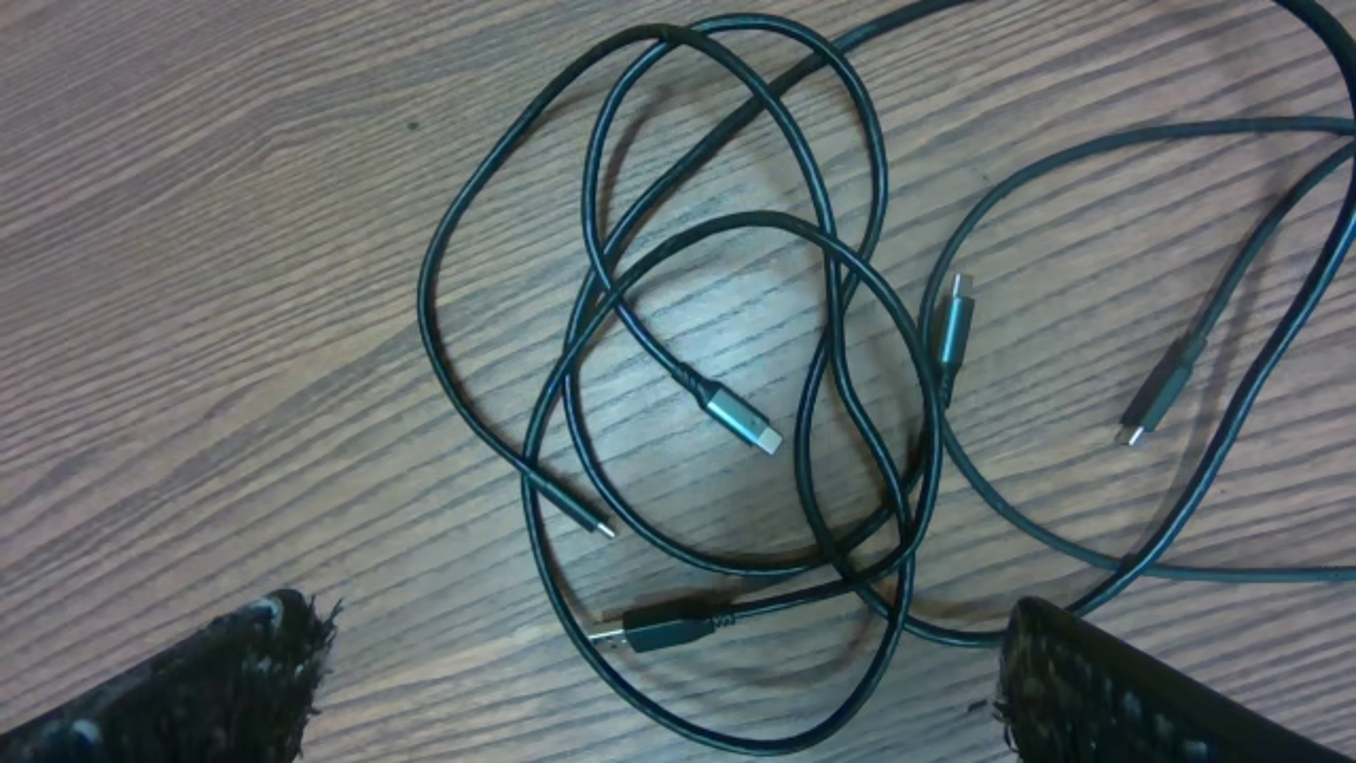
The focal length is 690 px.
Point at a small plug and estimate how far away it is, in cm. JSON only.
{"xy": [1170, 374], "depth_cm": 21.6}
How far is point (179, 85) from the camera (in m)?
0.270
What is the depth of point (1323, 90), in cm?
22.1
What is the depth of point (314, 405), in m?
0.256
